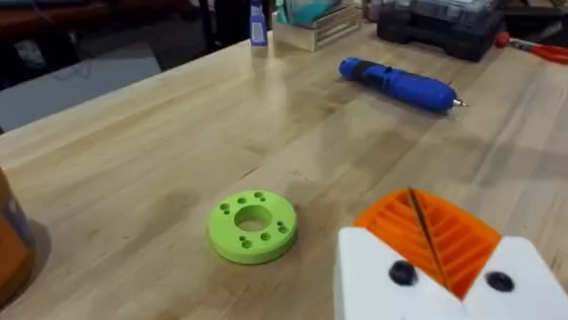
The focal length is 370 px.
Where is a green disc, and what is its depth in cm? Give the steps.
Position in the image: (253, 219)
Opposite edges: (209, 227), (296, 227)
Apparent span = 296 - 209 = 87 px
Actual span ≈ 8.6 cm
Distance = focal length × actual span / apparent span = 370 × 8.6 / 87 = 36.6 cm
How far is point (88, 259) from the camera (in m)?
0.353
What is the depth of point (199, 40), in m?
2.856
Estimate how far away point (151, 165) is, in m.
0.464
